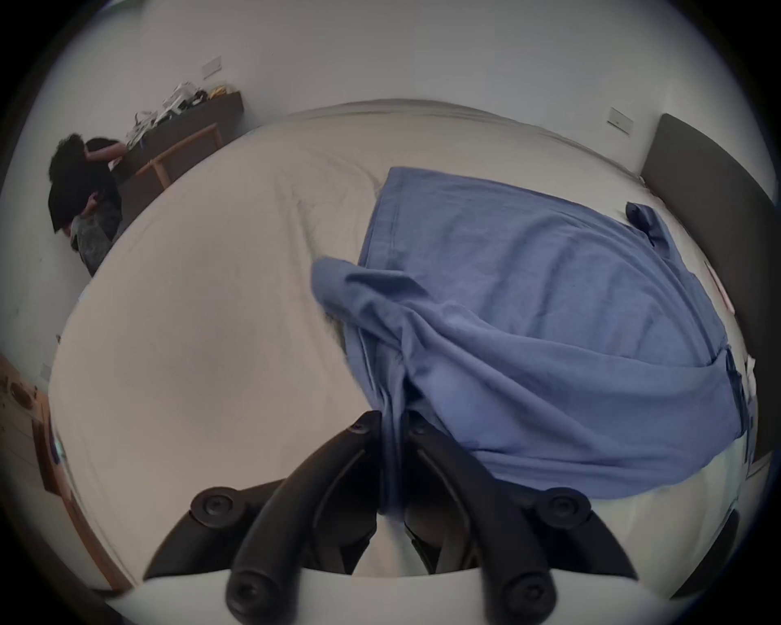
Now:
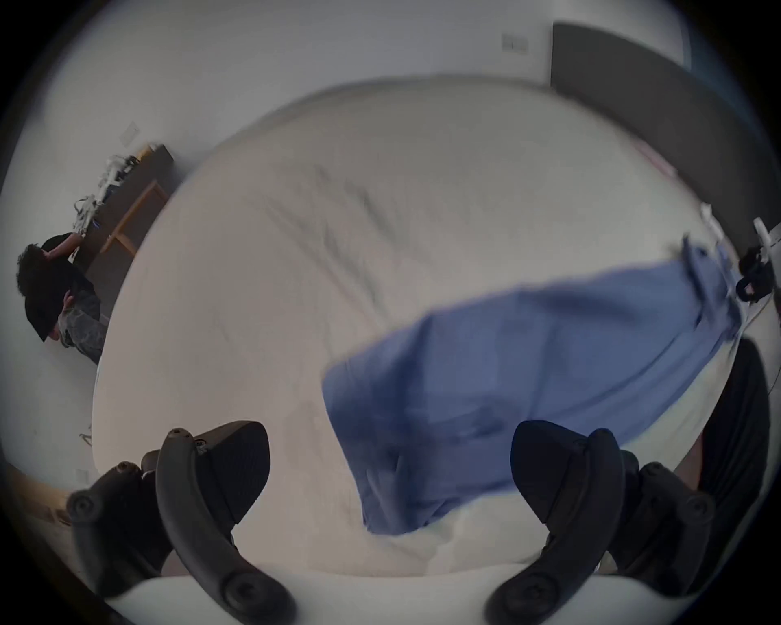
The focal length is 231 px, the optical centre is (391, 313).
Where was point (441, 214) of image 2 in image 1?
[540, 316]
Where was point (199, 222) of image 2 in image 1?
[222, 186]
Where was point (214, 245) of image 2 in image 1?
[218, 225]
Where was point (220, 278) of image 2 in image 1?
[199, 279]
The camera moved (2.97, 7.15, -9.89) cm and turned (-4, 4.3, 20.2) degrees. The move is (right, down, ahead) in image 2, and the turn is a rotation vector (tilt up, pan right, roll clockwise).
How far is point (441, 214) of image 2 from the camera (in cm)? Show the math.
In image 1: (540, 316)
Lens distortion: too large to triangulate
Depth by eye: about 24.7 cm
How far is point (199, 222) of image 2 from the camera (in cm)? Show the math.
In image 1: (222, 186)
Lens distortion: too large to triangulate
Depth by eye: about 36.1 cm
